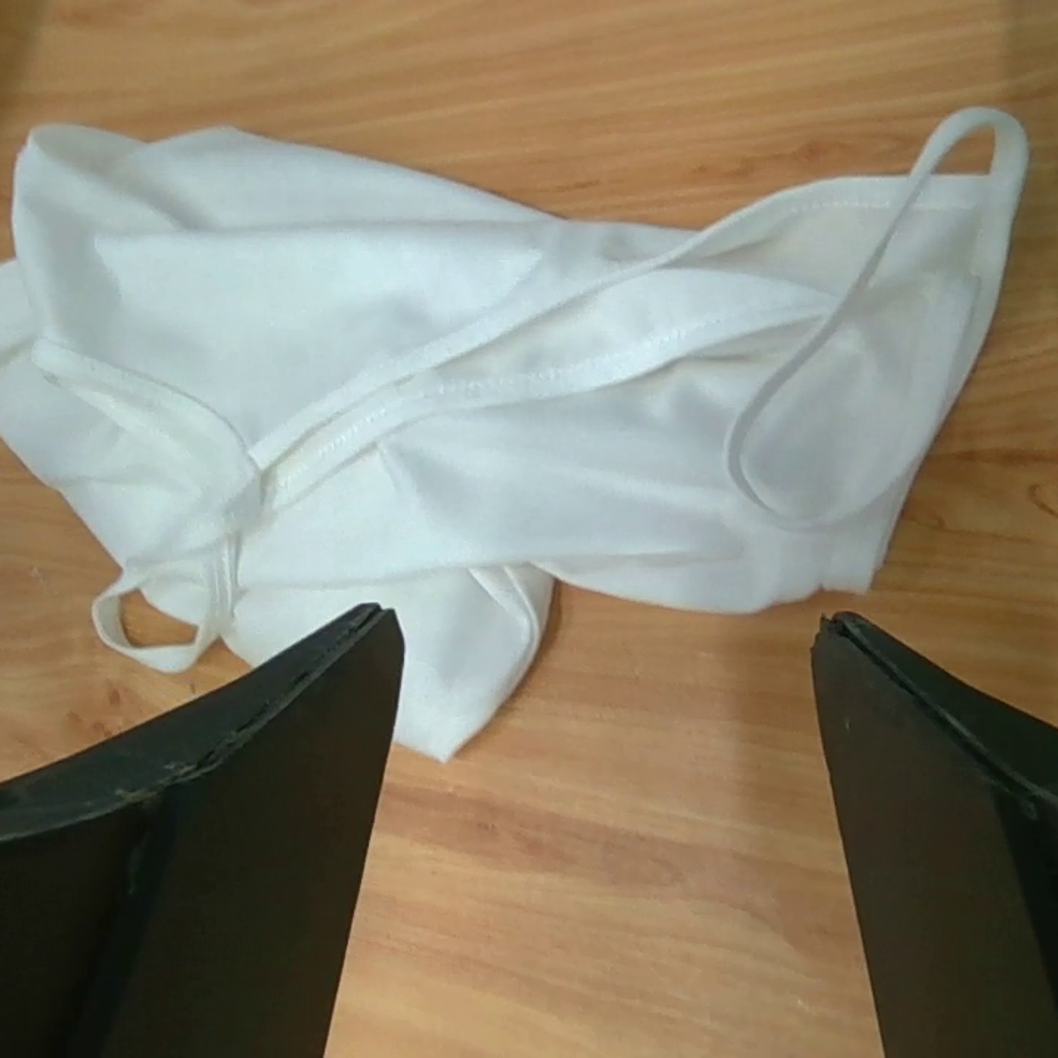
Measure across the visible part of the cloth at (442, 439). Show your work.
Physical size ≈ 15.7 cm
Endpoints: (438, 178), (449, 755)
Apparent size = √((449 - 438)² + (755 - 178)²) = 577 px
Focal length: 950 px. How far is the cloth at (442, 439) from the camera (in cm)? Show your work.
Depth = focal length · physical size / apparent size = 950 · 15.7 / 577 = 25.8 cm
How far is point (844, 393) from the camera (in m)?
0.203
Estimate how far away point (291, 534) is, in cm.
25.1
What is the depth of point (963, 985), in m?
0.088
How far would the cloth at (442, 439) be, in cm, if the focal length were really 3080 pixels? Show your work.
Depth = focal length · physical size / apparent size = 3080 · 15.7 / 577 = 83.8 cm
